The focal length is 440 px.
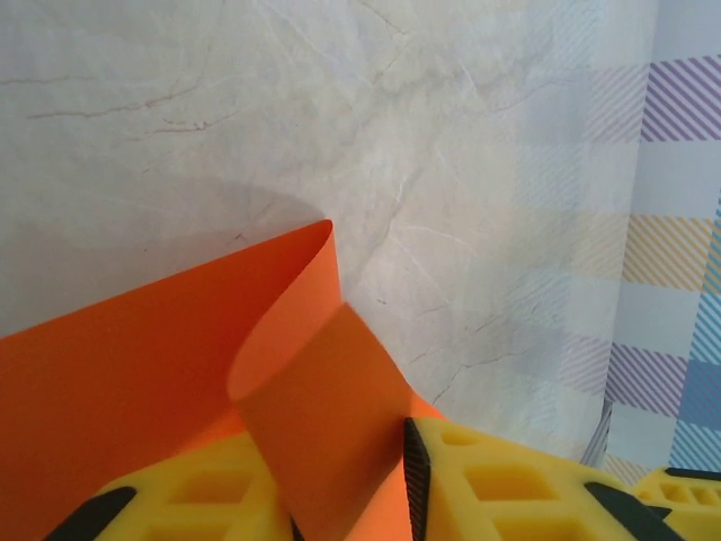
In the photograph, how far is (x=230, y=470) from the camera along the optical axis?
2.74 inches

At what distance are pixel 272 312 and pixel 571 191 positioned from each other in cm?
26.1

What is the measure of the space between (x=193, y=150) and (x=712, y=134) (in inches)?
23.84

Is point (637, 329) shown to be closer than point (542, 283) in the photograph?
No

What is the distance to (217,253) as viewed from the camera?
0.093 meters

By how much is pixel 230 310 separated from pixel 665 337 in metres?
0.636

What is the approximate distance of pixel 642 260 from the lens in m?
0.558

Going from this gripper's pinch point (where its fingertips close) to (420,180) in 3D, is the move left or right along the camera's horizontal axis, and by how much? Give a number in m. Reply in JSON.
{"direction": "right", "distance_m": 0.022}

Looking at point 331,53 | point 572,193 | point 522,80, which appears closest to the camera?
point 331,53

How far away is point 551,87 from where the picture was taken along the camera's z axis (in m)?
0.234

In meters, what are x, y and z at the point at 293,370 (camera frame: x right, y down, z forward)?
(-0.011, 0.018, 0.081)

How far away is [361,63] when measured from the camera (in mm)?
118

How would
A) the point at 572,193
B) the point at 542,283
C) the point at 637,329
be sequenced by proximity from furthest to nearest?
the point at 637,329, the point at 572,193, the point at 542,283

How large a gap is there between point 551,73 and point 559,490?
0.229 m

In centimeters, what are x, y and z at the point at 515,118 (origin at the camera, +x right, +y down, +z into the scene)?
(7.4, -7.1, 20.3)

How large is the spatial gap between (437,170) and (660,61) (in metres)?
0.517

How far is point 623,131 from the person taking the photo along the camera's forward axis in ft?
1.297

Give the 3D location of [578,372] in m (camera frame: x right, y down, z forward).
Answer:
(0.206, 0.092, 0.403)

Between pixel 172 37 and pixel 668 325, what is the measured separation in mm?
652

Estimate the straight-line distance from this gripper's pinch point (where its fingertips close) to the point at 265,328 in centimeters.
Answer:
3.1

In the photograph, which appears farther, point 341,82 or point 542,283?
point 542,283

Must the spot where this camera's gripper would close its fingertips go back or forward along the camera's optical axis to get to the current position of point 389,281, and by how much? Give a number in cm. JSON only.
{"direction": "forward", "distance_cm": 5.1}

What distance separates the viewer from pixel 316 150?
0.362 ft

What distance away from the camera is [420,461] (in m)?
0.077

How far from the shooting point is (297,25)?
0.100m

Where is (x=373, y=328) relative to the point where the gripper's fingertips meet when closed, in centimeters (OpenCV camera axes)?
(0.5, -1.7, 4.9)

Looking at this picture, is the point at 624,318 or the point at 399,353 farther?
the point at 624,318
